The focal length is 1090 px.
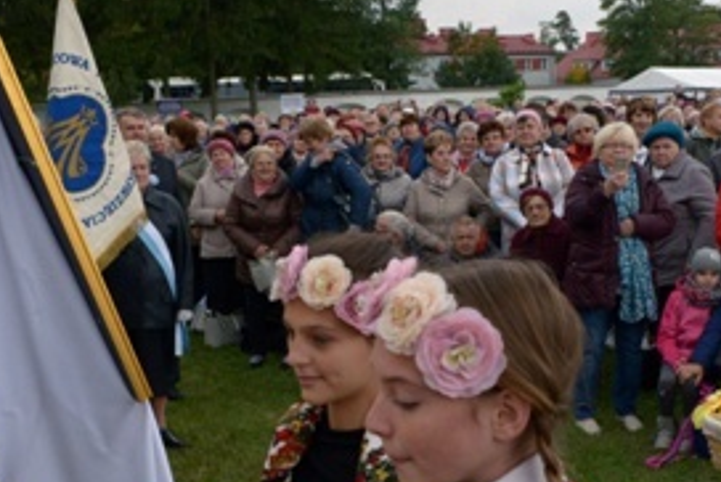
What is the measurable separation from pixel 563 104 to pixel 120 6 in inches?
979

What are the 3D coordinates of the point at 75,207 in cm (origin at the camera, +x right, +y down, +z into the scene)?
(-127, -14, 482)

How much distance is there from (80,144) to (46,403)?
1.17 metres

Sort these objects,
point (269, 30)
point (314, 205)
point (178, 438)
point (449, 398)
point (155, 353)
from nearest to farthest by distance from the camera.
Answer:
point (449, 398) < point (155, 353) < point (178, 438) < point (314, 205) < point (269, 30)

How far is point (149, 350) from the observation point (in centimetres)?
722

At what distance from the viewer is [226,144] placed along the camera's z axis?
11.5 m

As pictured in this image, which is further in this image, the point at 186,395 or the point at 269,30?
the point at 269,30

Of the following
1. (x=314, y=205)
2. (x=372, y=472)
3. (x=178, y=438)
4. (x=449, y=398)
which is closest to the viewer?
(x=449, y=398)

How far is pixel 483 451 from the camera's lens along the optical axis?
1910 mm

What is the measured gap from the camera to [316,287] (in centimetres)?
277

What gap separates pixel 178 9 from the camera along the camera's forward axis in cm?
4157

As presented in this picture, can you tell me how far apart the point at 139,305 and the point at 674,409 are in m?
4.33

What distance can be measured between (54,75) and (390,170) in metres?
6.66

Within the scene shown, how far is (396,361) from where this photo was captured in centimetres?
192

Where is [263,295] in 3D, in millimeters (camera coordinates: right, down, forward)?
(-981, 554, 10940)

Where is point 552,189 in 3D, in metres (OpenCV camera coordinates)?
(1.74, -0.45, 10.10)

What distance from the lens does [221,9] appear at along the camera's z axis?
1715 inches

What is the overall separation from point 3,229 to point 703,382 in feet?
18.6

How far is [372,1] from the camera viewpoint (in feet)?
248

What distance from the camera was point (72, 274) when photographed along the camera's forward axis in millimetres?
4410

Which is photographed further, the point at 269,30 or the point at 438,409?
the point at 269,30

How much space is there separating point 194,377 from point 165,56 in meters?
31.6
